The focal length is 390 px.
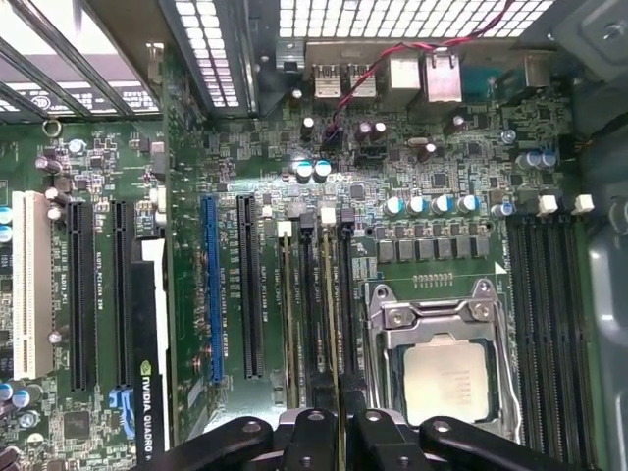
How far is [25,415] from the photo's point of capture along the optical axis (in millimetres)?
181

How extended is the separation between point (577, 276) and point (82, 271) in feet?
0.84

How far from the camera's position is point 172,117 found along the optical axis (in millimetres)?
133

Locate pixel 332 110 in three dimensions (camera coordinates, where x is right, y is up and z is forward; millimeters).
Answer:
(10, 68, 203)

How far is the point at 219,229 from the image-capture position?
0.20m

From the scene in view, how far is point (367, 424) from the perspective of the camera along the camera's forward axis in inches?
4.39

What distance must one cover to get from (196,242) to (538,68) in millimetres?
186

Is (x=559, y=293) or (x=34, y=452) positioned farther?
(x=559, y=293)

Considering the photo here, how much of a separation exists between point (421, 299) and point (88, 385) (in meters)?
0.17

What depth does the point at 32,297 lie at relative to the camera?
0.17 metres

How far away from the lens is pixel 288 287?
0.636ft

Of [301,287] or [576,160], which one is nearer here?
[301,287]

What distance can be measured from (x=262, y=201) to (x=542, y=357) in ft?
0.55

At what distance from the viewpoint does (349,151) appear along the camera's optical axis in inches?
8.10

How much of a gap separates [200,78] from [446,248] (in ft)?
0.47

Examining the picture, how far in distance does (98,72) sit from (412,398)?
204mm

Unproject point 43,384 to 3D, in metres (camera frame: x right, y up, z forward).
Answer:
(-0.130, -0.069, 0.185)

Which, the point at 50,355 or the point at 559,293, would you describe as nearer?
the point at 50,355

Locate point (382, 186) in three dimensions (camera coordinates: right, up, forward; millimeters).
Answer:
(36, 28, 206)

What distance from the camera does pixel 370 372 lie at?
0.645 ft

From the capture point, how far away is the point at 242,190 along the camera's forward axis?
0.20 metres
